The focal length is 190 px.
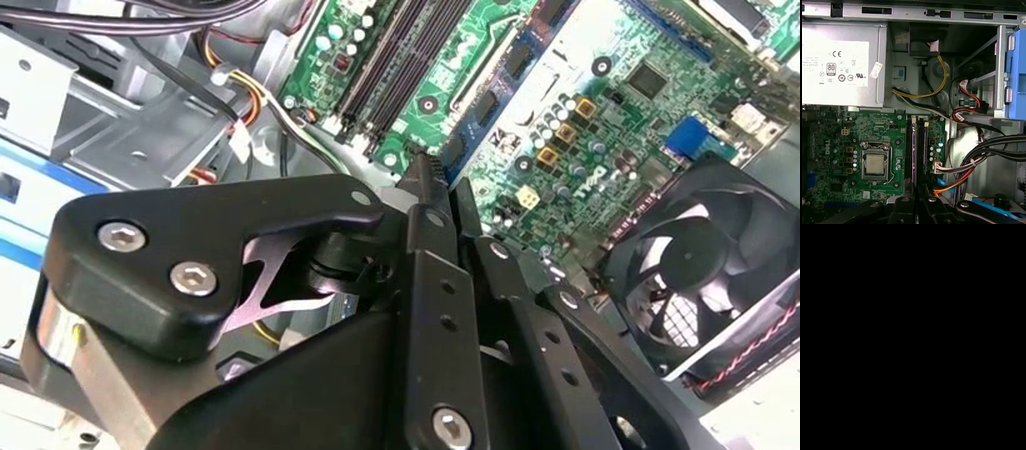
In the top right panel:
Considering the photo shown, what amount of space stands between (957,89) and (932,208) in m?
0.26

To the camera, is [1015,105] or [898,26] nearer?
[1015,105]

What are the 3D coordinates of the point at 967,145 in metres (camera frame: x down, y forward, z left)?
(0.062, 0.342, -0.098)

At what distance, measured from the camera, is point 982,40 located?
22.7 cm

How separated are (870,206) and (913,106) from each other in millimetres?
229

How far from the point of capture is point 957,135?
0.34 m

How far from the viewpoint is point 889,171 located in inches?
12.36

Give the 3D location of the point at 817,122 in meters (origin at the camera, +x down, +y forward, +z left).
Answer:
(0.017, 0.309, 0.166)

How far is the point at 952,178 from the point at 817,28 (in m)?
0.30

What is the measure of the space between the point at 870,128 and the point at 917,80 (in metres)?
0.12

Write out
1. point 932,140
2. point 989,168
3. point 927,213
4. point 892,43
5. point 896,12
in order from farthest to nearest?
point 989,168 > point 932,140 > point 892,43 > point 896,12 > point 927,213

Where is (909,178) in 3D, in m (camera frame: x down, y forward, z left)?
(0.113, 0.316, 0.008)

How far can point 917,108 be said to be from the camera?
1.070 feet

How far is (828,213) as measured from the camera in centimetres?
28.0

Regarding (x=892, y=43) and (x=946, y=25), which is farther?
(x=892, y=43)

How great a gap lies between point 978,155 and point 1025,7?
0.615ft

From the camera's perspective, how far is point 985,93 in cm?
33.4

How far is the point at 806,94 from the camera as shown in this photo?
0.560ft

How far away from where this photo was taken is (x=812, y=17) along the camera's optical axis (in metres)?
0.16

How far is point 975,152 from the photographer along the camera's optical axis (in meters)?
0.27

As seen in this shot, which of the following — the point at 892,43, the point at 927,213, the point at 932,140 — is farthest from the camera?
the point at 932,140

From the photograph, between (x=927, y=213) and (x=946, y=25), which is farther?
(x=946, y=25)

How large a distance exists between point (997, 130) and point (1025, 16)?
14.1 cm
